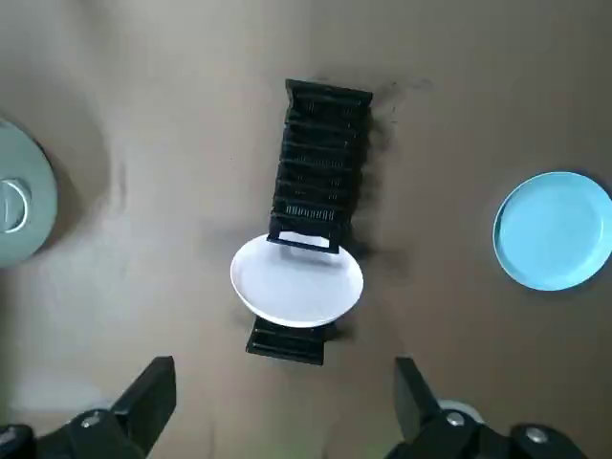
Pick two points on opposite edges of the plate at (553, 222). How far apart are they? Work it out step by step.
Actual span ≈ 18.5 cm
Edges: (552, 172), (552, 290)
Span in the image = 290 - 172 = 118 px
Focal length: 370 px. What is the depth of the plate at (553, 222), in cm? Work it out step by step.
Distance from the camera = focal length * actual span / span in the image = 370 * 18.5 / 118 = 58.0 cm
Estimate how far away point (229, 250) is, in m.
0.607
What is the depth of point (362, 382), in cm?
63.1
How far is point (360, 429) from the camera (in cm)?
64.4
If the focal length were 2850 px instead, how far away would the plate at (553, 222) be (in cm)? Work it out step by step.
Distance from the camera = focal length * actual span / span in the image = 2850 * 18.5 / 118 = 446.8 cm
